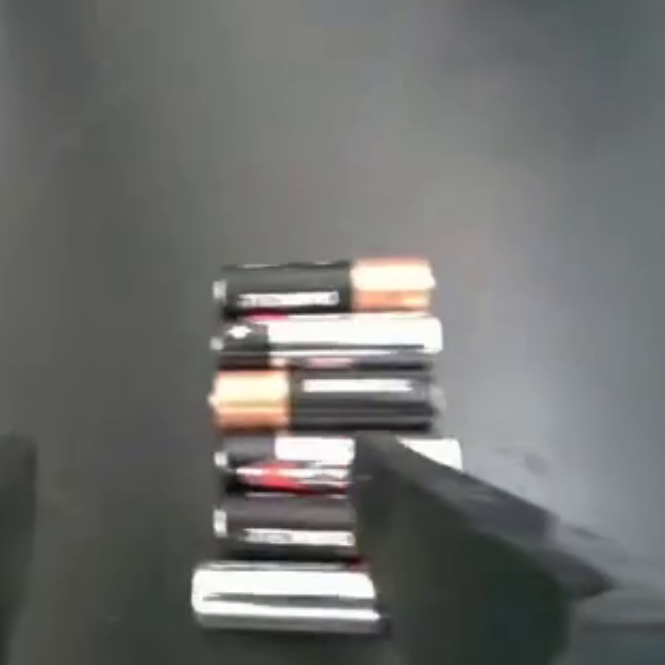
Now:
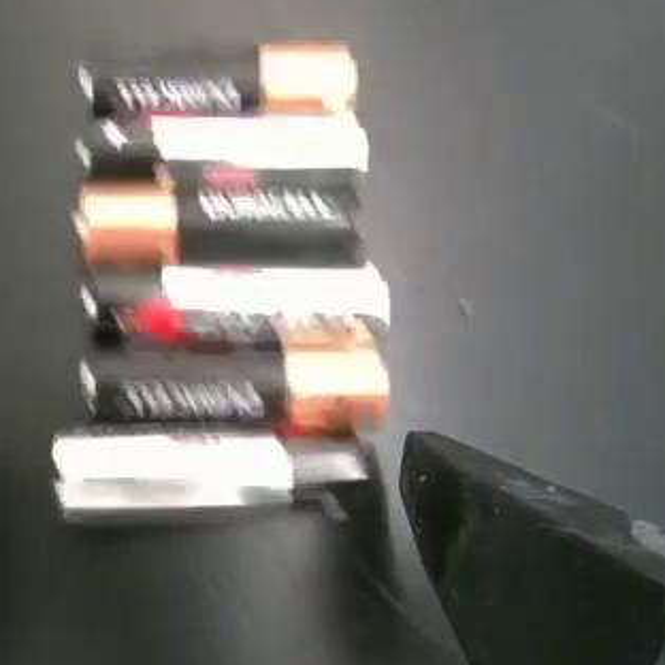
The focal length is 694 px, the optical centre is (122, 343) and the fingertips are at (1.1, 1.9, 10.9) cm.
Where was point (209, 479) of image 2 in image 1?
[309, 598]
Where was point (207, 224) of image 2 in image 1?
[312, 400]
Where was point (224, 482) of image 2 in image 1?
[321, 601]
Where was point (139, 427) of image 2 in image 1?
[259, 562]
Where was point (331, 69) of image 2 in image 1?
[411, 276]
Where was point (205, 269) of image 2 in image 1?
[310, 435]
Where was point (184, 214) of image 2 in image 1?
[293, 392]
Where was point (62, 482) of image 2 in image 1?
[198, 595]
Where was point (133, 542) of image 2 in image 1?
[255, 647]
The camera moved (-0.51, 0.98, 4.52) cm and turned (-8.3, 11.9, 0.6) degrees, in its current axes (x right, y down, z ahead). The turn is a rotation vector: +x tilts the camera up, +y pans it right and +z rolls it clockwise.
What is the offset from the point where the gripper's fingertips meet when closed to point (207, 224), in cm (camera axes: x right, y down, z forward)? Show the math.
Same point in image 1: (312, 400)
Lens distortion: small
With the camera's turn undone = (312, 400) rotated by (8.3, -11.9, -0.6) degrees = (163, 298)
Parallax in y = 298 - 224 = 74 px
Pixels from centre = 298 - 343 = -45 px
Depth = (focal length * move down - pixels from centre * move ahead) / parallax = (694 * 0.98 - (-45) * 4.52) / 74 = (680.12 - (-203.4)) / 74 = 883.52 / 74 = 11.9 cm
Right of the camera = (x - centre x) * depth / focal length = (207 - 122) * 11.9 / 694 = 1.5 cm
Down from the camera = (y - centre y) * depth / focal length = (224 - 343) * 11.9 / 694 = -2.0 cm
Offset = (right, down, depth) - fingertips = (1.5, -2.0, 11.9) - (1.1, 1.9, 10.9) = (0.4, -3.9, 1.0) cm
Would the fingertips close on that exact spot? no
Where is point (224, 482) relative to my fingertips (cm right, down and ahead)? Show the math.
Same point in image 1: (321, 601)
Lens distortion: small
With the camera's turn undone = (321, 601) rotated by (8.3, -11.9, -0.6) degrees = (169, 483)
Parallax in x = 169 - 224 = -55 px
Pixels from centre = 169 - 122 = 47 px
Depth = (focal length * move right - pixels from centre * move ahead) / parallax = (694 * (-0.51) - 47 * 4.52) / (-55) = (-353.94 - 212.44) / (-55) = -566.38 / (-55) = 10.3 cm
Right of the camera = (x - centre x) * depth / focal length = (224 - 122) * 10.3 / 694 = 1.5 cm
Down from the camera = (y - centre y) * depth / focal length = (482 - 343) * 10.3 / 694 = 2.1 cm
Offset = (right, down, depth) - fingertips = (1.5, 2.1, 10.3) - (1.1, 1.9, 10.9) = (0.4, 0.2, -0.6) cm
Would the fingertips close on that exact spot? yes
